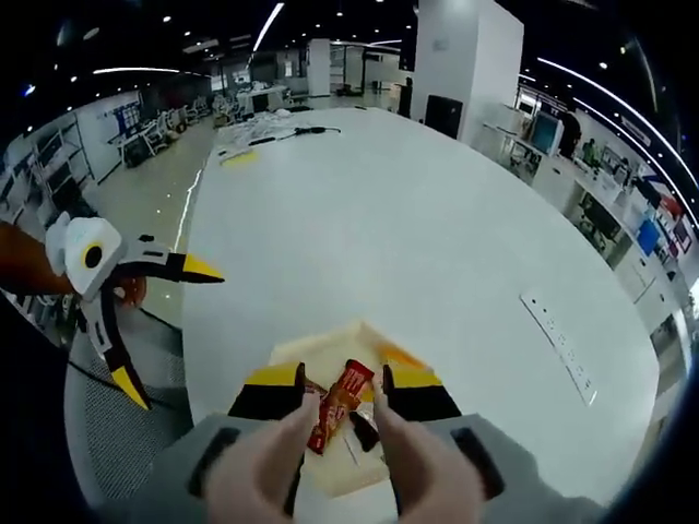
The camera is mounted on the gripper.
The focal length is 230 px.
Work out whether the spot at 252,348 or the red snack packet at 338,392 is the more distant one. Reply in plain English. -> The spot at 252,348, it's more distant.
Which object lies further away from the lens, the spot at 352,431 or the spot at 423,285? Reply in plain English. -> Looks like the spot at 423,285.
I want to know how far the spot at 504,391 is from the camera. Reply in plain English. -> Roughly 23.7 centimeters from the viewpoint.
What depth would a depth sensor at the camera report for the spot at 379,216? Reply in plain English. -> I'd estimate 48.8 centimeters.
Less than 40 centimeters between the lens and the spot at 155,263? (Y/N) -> Y
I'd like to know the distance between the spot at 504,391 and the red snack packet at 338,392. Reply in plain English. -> That's roughly 24.1 centimeters.
